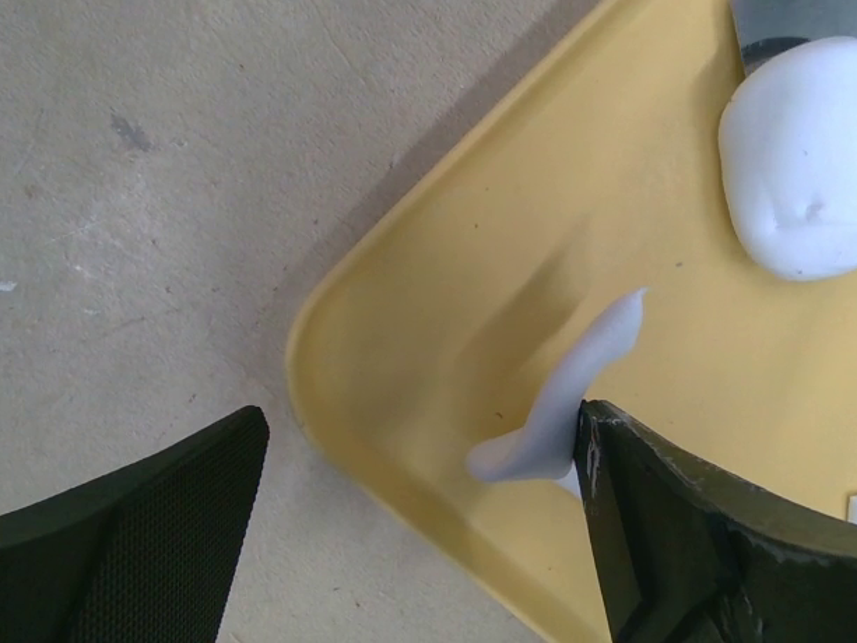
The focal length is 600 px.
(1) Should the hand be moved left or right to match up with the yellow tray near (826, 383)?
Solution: To center on the yellow tray, the arm must translate right.
